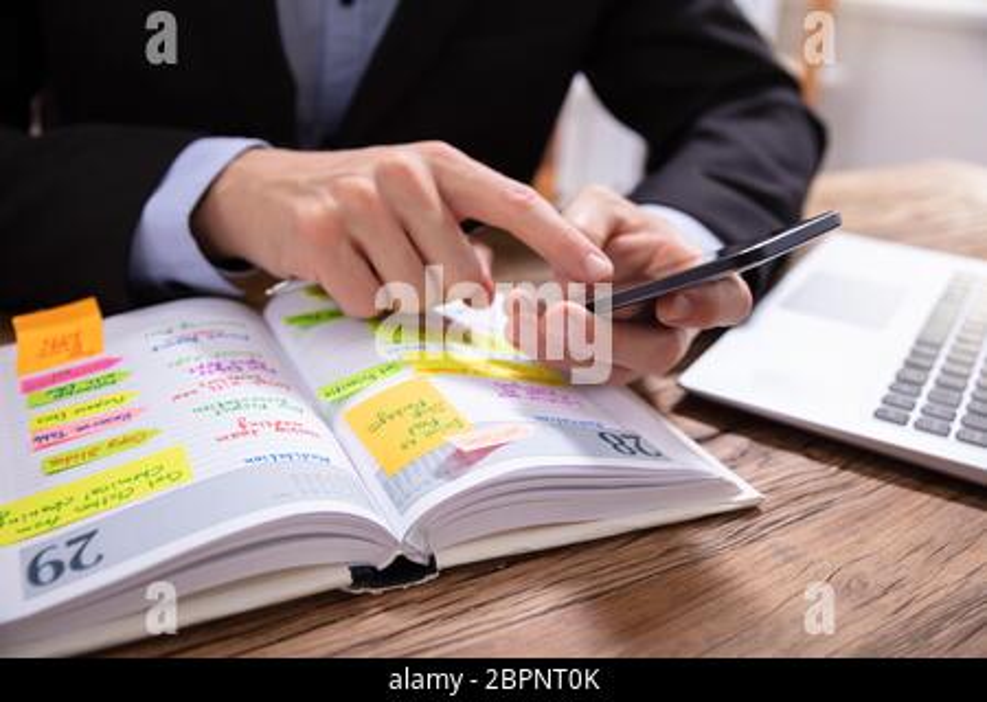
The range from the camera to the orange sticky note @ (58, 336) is 64 cm.
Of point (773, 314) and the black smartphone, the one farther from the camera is point (773, 314).
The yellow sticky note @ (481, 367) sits 62 cm from the camera.
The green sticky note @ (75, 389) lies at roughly 59 cm from the camera.
